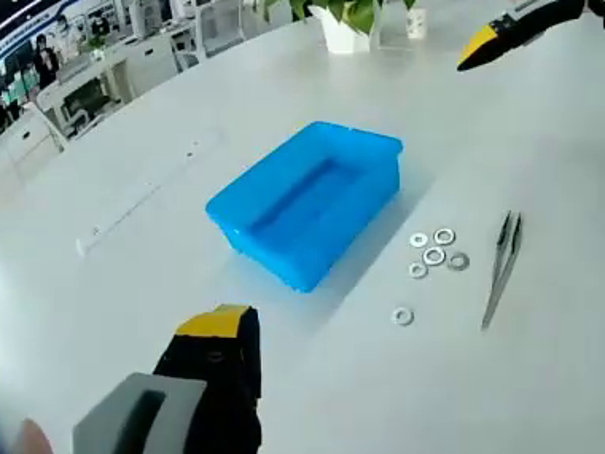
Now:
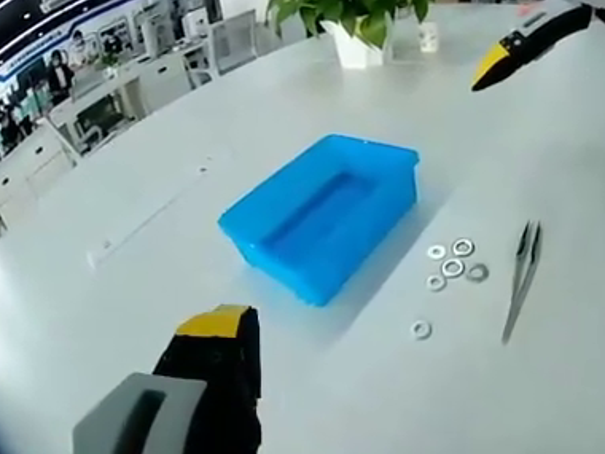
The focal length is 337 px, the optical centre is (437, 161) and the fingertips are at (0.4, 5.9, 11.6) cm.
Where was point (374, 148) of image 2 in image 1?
[359, 136]
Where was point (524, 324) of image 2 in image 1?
[504, 313]
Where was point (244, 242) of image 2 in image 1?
[231, 229]
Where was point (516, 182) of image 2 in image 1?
[499, 171]
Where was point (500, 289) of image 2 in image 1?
[480, 278]
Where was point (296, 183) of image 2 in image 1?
[283, 170]
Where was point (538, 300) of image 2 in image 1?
[517, 290]
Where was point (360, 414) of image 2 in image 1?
[346, 400]
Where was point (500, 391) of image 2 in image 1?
[480, 379]
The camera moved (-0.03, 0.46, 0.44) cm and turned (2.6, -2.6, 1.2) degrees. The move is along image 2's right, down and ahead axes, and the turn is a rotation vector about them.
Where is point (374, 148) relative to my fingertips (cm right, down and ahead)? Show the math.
In image 1: (359, 136)
Lens distortion: small
With the camera's turn undone = (359, 136) rotated by (-2.6, 2.6, -1.2) degrees = (375, 153)
Disparity in y = 153 - 148 = 5 px, too small to triangulate
Depth by eye: about 34.2 cm
Right of the camera = (x - centre x) * depth / focal length = (374 - 437) * 34.2 / 337 = -6.4 cm
Down from the camera = (y - centre y) * depth / focal length = (148 - 161) * 34.2 / 337 = -1.3 cm
Offset = (right, down, depth) - fingertips = (-6.4, -1.3, 34.2) - (0.4, 5.9, 11.6) = (-6.8, -7.2, 22.6) cm
Between the fingers? no
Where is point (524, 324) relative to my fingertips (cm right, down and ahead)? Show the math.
In image 1: (504, 313)
Lens distortion: too large to triangulate
Depth by eye: about 21.4 cm
Right of the camera: about 6.2 cm
Down from the camera: about 11.6 cm
Offset = (right, down, depth) - fingertips = (6.2, 11.6, 21.4) - (0.4, 5.9, 11.6) = (5.8, 5.7, 9.8) cm
Between the fingers? no
